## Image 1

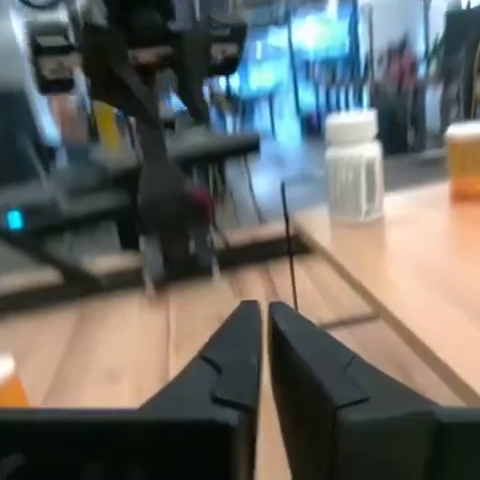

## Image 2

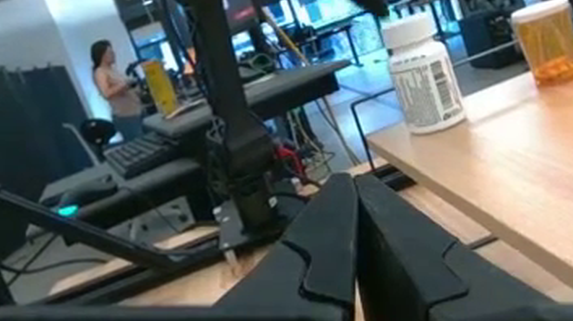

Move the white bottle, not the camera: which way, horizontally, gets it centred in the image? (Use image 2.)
left
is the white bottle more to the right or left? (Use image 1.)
right
